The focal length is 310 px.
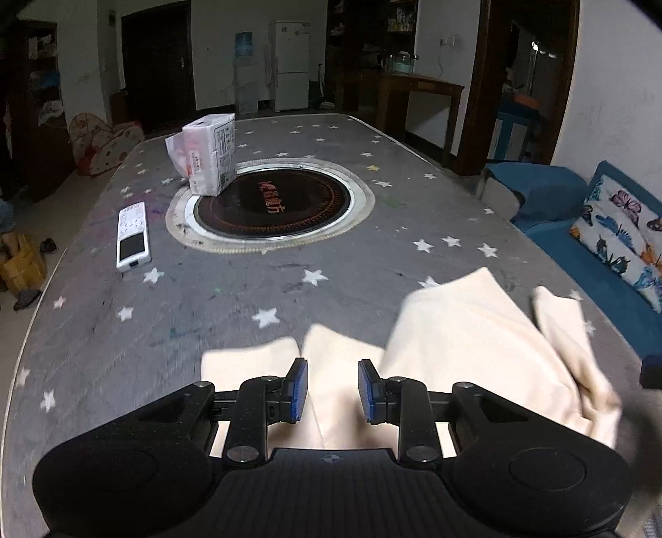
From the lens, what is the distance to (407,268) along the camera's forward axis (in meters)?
0.326

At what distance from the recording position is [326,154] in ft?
1.911

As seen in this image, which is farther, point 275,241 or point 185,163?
point 185,163

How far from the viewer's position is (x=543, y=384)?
0.682 feet

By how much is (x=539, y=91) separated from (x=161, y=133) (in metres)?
4.639

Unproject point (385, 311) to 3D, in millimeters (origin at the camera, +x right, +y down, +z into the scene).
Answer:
(48, 18, 279)

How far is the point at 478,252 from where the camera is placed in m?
0.357

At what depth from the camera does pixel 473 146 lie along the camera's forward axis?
7.067 feet

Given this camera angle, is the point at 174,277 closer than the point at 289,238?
Yes

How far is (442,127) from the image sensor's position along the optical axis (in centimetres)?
228.3

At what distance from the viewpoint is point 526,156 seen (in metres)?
2.669

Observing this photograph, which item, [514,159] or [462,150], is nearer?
[462,150]

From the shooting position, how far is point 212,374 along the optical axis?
208 mm

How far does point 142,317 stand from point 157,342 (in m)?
0.040

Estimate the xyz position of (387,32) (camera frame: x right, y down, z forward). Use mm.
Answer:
(601, -2855, 2450)

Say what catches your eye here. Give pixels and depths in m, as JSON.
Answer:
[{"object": "cream garment", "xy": [463, 343], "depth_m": 0.244}, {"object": "blue sofa", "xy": [569, 258], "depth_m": 0.927}, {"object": "round black hotplate", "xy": [272, 203], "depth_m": 0.432}, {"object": "white remote", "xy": [132, 236], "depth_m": 0.334}, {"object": "grey star-patterned table", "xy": [248, 298], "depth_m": 0.283}, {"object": "white tissue pack", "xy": [206, 162], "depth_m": 0.406}]

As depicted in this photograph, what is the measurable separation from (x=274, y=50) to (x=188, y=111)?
5.021 ft

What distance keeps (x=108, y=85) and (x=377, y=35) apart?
344.6 centimetres
